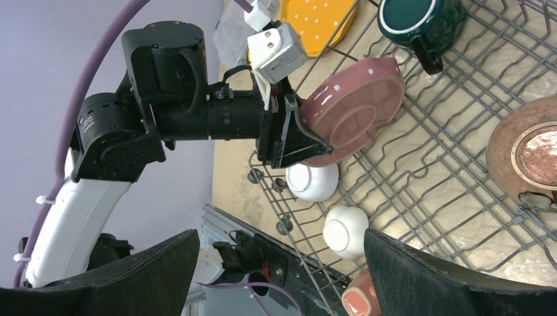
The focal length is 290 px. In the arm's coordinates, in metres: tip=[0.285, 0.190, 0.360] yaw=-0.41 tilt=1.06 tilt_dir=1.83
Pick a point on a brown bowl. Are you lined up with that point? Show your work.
Brown bowl: pixel (521, 155)
Where the gripper would land if lowered vertically: (471, 190)
Offset right in the picture ≈ 0.063 m
Offset up in the picture ≈ 0.044 m
Picture right, in the arm's axes = (cos(yaw), sin(yaw)) = (cos(-0.41), sin(-0.41)) = (0.917, -0.399)
Picture up, in the arm's axes = (-sin(yaw), cos(yaw)) = (0.399, 0.917)
Move = offset right · picture right + offset up · picture up = 0.063 · (0.917, -0.399) + 0.044 · (0.399, 0.917) = (0.075, 0.015) m
New position = tip + move = (0.285, 0.190) + (0.075, 0.015) = (0.360, 0.205) m
Length of the move = √(0.075² + 0.015²) = 0.076 m
Lined up (within 0.02 m)? 0.076 ≥ 0.02, so no
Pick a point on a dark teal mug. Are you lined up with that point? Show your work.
Dark teal mug: pixel (420, 23)
Where the gripper would land if lowered vertically: (471, 190)
Offset right in the picture ≈ -0.022 m
Offset up in the picture ≈ 0.201 m
Picture right, in the arm's axes = (cos(yaw), sin(yaw)) = (cos(-0.41), sin(-0.41)) = (0.917, -0.399)
Picture up, in the arm's axes = (-sin(yaw), cos(yaw)) = (0.399, 0.917)
Move = offset right · picture right + offset up · picture up = -0.022 · (0.917, -0.399) + 0.201 · (0.399, 0.917) = (0.060, 0.193) m
New position = tip + move = (0.285, 0.190) + (0.060, 0.193) = (0.345, 0.383) m
Length of the move = √(0.060² + 0.193²) = 0.202 m
Lined up (within 0.02 m)? 0.202 ≥ 0.02, so no
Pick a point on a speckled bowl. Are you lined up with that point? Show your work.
Speckled bowl: pixel (353, 105)
Where the gripper would land if lowered vertically: (471, 190)
Offset right in the picture ≈ -0.094 m
Offset up in the picture ≈ 0.110 m
Picture right, in the arm's axes = (cos(yaw), sin(yaw)) = (cos(-0.41), sin(-0.41)) = (0.917, -0.399)
Picture up, in the arm's axes = (-sin(yaw), cos(yaw)) = (0.399, 0.917)
Move = offset right · picture right + offset up · picture up = -0.094 · (0.917, -0.399) + 0.110 · (0.399, 0.917) = (-0.042, 0.138) m
New position = tip + move = (0.285, 0.190) + (-0.042, 0.138) = (0.243, 0.328) m
Length of the move = √((-0.042)² + 0.138²) = 0.144 m
Lined up (within 0.02 m)? 0.144 ≥ 0.02, so no
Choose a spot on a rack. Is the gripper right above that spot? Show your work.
Rack: pixel (416, 180)
Where the gripper would land if lowered vertically: (471, 190)
Offset right in the picture ≈ -0.074 m
Offset up in the picture ≈ 0.012 m
Picture right, in the arm's axes = (cos(yaw), sin(yaw)) = (cos(-0.41), sin(-0.41)) = (0.917, -0.399)
Picture up, in the arm's axes = (-sin(yaw), cos(yaw)) = (0.399, 0.917)
Move = offset right · picture right + offset up · picture up = -0.074 · (0.917, -0.399) + 0.012 · (0.399, 0.917) = (-0.063, 0.041) m
New position = tip + move = (0.285, 0.190) + (-0.063, 0.041) = (0.222, 0.231) m
Length of the move = √((-0.063)² + 0.041²) = 0.075 m
Lined up (within 0.02 m)? 0.075 ≥ 0.02, so no
